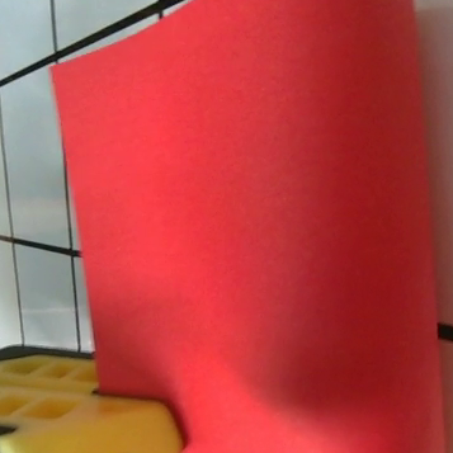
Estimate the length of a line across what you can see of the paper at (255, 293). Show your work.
True size ≈ 8.8 cm
Edges: (90, 307), (434, 279)
Size in the image = √((434 - 90)² + (307 - 279)²) = 345 px
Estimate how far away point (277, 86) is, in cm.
9.6
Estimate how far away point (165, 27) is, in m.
0.106
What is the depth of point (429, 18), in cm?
11.2
